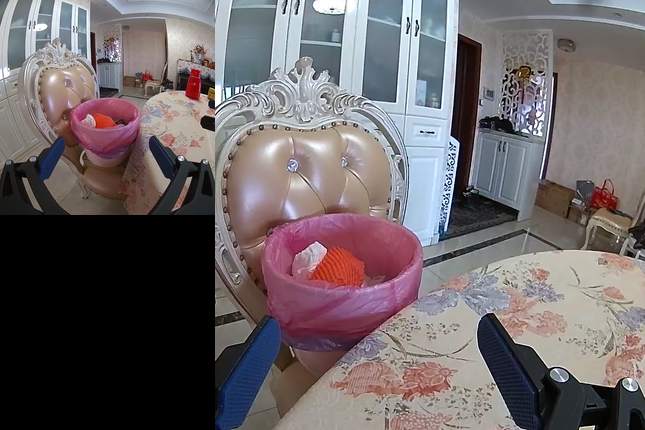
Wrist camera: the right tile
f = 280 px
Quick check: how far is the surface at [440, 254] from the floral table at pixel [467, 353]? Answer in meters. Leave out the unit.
1.899

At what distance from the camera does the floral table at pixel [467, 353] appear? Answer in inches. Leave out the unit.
10.9

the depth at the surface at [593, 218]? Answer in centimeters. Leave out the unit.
243.5

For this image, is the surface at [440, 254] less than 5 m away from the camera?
yes

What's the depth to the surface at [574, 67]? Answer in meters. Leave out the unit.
3.351

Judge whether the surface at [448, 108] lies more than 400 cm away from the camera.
no

